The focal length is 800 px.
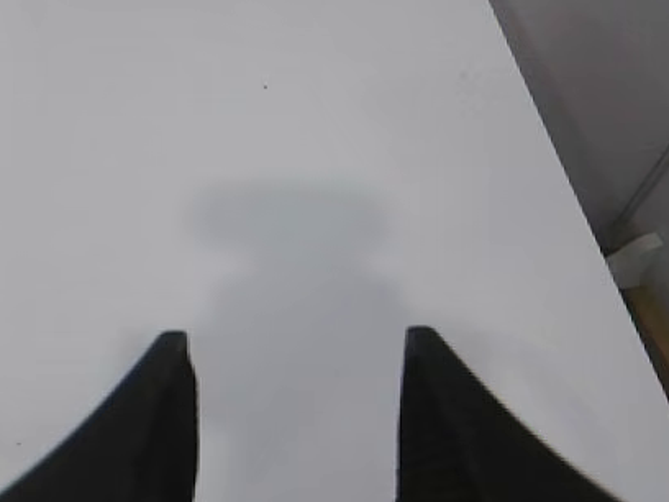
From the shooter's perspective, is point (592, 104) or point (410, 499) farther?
point (592, 104)

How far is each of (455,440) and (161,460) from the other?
0.110ft

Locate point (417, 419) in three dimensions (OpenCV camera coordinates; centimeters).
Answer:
(1.1, 2.1, 10.4)

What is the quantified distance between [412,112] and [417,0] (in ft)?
0.332

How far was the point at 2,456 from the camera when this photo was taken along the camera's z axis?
1.138 feet

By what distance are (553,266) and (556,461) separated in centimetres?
38.1

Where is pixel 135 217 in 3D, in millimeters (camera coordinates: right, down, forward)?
(-105, -18, 418)

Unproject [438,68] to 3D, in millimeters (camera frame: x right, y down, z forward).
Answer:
(67, -118, 516)

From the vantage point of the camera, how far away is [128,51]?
474mm

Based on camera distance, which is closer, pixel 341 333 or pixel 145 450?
pixel 145 450

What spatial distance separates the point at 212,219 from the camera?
426mm

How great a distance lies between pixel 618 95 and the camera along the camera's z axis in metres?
0.757

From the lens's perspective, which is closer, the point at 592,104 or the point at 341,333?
the point at 341,333

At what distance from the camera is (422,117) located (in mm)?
492

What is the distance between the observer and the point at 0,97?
1.444ft

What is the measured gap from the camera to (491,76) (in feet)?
1.708

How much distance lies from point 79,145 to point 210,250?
0.316ft

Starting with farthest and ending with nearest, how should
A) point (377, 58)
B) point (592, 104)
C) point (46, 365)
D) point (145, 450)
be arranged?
point (592, 104), point (377, 58), point (46, 365), point (145, 450)

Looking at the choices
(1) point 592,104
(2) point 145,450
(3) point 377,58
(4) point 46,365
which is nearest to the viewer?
(2) point 145,450

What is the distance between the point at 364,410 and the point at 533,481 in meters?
0.312

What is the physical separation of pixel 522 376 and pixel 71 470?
357 millimetres

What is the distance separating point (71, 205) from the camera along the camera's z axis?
41.4 centimetres

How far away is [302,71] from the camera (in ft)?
1.614
